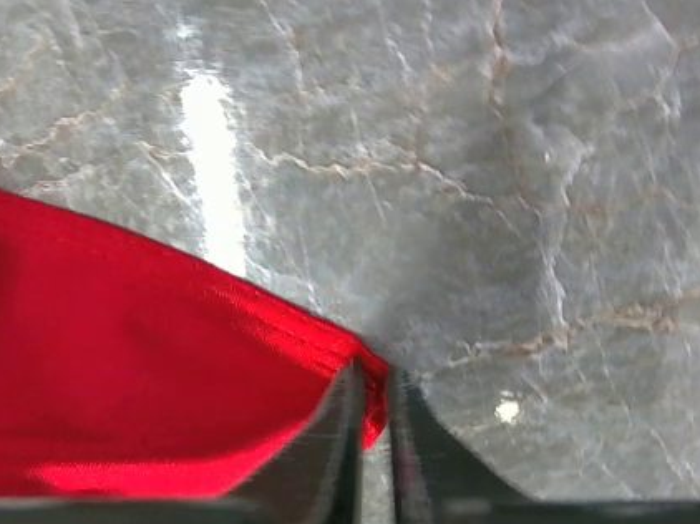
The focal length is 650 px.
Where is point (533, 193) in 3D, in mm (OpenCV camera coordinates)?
(37, -14, 131)

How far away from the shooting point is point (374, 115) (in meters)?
0.130

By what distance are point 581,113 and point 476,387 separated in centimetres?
6.5

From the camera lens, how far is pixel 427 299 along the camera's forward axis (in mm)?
142

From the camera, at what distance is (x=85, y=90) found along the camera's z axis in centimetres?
13.7

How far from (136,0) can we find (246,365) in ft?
0.260

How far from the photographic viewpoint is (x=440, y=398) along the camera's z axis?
151 mm

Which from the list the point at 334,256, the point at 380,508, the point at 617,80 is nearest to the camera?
the point at 617,80

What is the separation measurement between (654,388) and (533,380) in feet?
0.090

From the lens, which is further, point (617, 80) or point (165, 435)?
point (165, 435)

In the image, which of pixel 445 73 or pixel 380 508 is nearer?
pixel 445 73

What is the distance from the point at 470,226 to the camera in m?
0.135

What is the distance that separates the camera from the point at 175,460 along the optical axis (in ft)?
0.519

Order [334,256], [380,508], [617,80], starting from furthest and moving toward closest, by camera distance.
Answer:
1. [380,508]
2. [334,256]
3. [617,80]

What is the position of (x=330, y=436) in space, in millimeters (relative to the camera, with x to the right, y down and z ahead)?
(-3, 27, 99)

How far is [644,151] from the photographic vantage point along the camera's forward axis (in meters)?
0.124

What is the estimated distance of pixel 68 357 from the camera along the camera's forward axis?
152 mm

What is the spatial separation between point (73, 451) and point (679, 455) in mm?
145

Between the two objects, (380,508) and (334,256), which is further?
(380,508)

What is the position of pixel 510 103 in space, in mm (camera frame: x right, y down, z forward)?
(31, -31, 125)

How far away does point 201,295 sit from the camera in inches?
5.82

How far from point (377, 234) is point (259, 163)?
2.9 centimetres

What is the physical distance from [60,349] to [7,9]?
72mm
